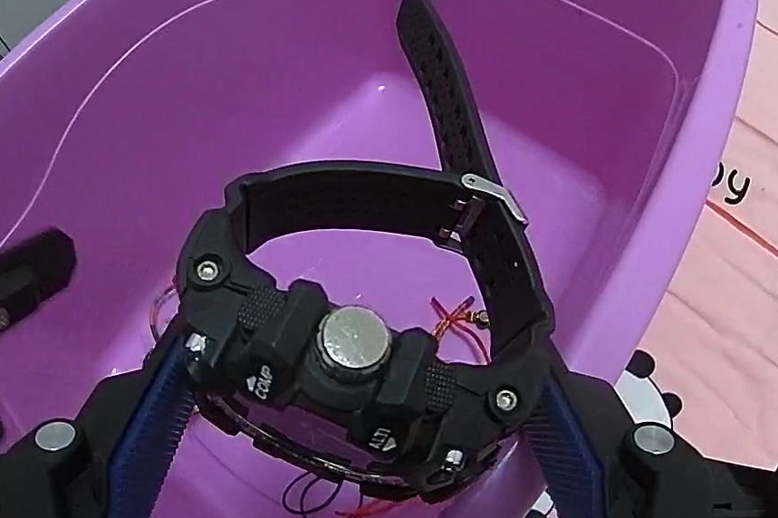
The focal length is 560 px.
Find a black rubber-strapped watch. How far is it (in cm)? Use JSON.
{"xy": [273, 357], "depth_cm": 8.6}
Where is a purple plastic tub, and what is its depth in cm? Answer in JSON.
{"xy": [239, 46], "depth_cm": 30.3}
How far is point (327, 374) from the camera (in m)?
0.087
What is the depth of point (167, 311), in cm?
33.3
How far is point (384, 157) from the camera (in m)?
0.374
